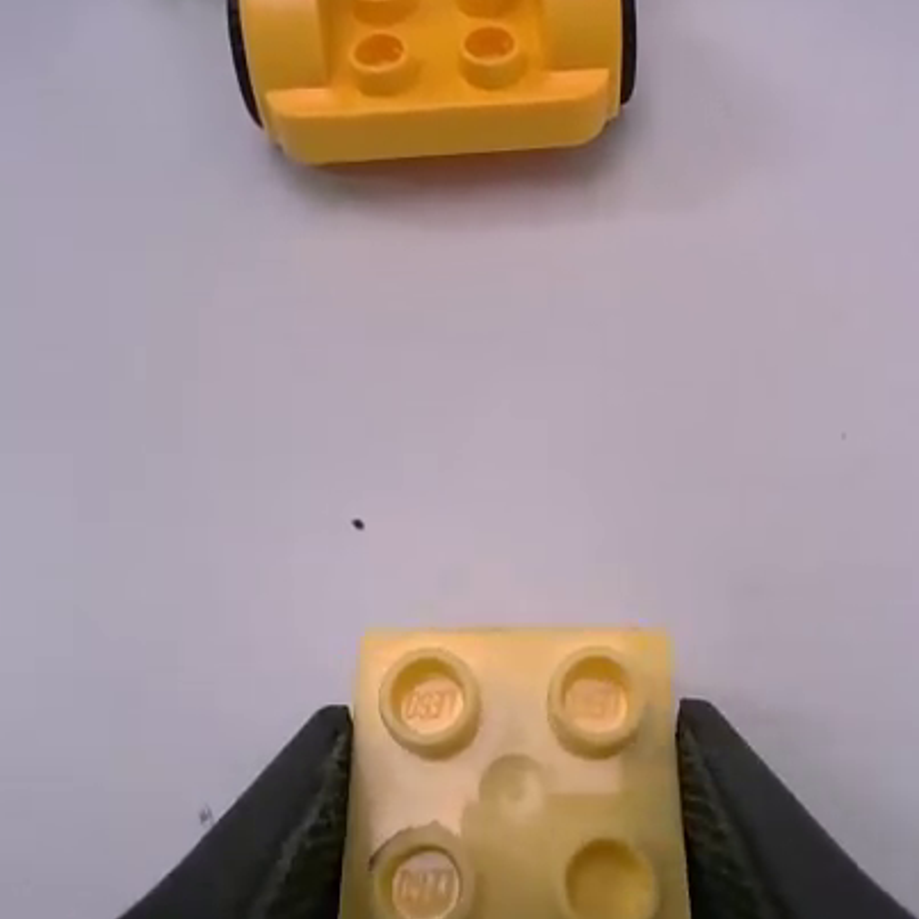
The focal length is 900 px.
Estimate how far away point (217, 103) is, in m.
0.161
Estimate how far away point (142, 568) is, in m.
0.119
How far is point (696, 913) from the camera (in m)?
0.082
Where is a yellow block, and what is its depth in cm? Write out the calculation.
Position in the image: (514, 792)
Edges: (352, 796), (678, 796)
Size in the image = 678 - 352 = 326 px
Real size ≈ 3.1 cm
Depth = focal length * real size / size in the image = 900 * 3.1 / 326 = 8.6 cm
